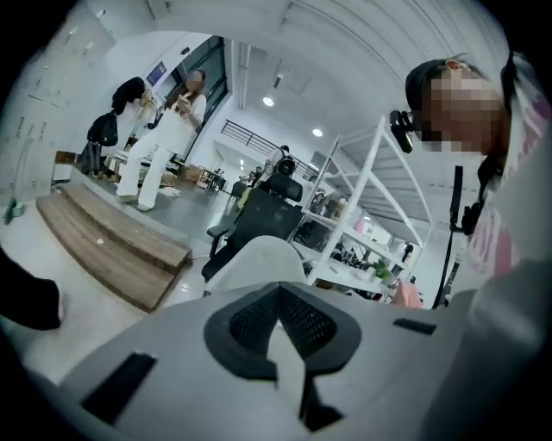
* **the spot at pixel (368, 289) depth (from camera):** 1.09 meters
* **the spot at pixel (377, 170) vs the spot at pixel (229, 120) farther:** The spot at pixel (229, 120)
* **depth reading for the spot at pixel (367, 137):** 0.87 meters
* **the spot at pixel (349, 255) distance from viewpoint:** 3.75 meters
